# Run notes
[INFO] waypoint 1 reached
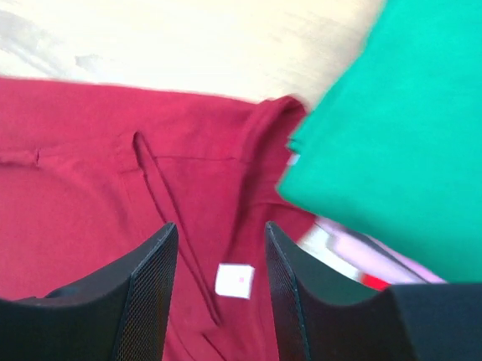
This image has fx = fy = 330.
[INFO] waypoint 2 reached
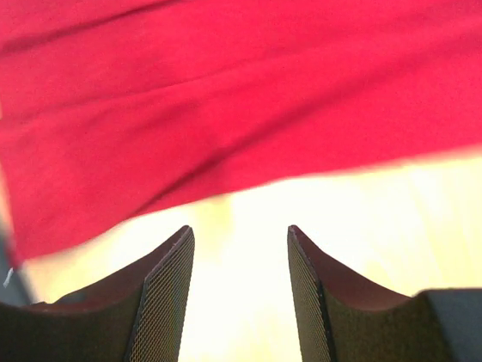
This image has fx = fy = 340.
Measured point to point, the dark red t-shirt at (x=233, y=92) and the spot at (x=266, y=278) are 14.9 cm apart.
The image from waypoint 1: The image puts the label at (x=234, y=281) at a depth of 26.4 cm.
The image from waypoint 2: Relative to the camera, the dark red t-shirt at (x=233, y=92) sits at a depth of 25.5 cm.
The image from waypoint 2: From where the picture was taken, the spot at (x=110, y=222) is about 25.3 cm away.
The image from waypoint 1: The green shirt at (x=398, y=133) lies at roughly 18.5 cm from the camera.
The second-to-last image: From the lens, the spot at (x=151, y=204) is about 28.9 cm away.
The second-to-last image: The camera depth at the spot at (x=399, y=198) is 17.4 cm.
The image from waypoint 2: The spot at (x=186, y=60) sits 25.1 cm from the camera.
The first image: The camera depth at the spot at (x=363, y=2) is 29.3 cm.
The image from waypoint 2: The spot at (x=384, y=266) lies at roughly 27.9 cm from the camera.
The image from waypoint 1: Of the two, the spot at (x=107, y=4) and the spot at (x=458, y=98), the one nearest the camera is the spot at (x=458, y=98).
